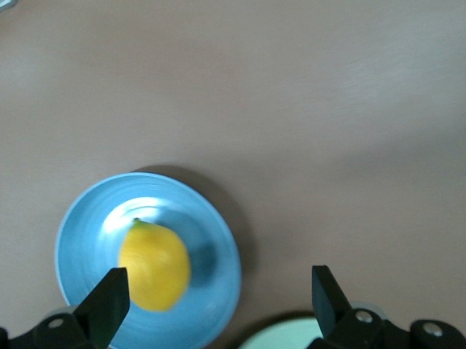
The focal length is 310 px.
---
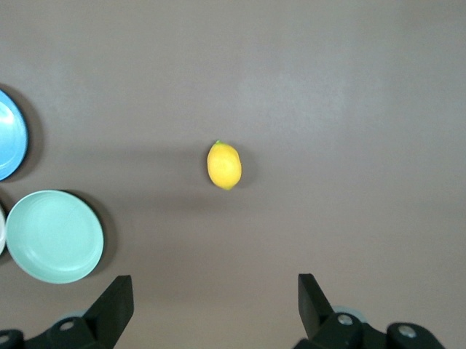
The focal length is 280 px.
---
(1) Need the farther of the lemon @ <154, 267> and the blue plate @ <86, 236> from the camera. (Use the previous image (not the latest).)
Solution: Out of the lemon @ <154, 267> and the blue plate @ <86, 236>, the one further from the camera is the blue plate.
